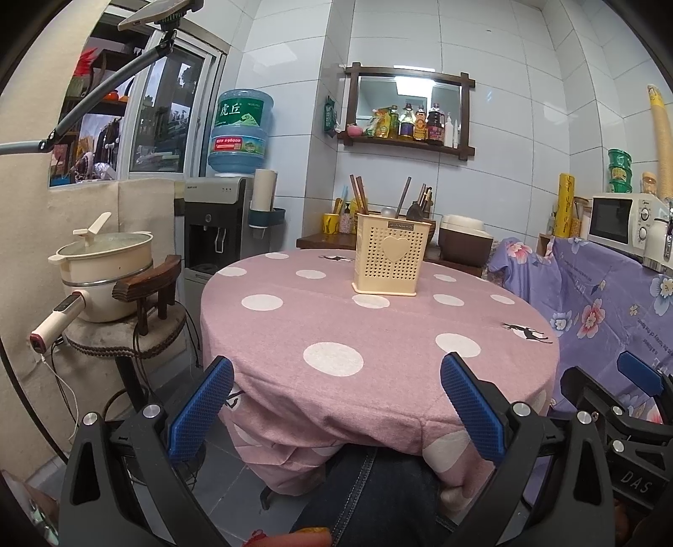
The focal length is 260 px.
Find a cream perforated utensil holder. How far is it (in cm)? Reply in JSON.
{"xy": [391, 245], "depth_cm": 49.5}
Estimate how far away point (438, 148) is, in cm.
118.6
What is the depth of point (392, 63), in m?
1.15
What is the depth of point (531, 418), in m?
0.06
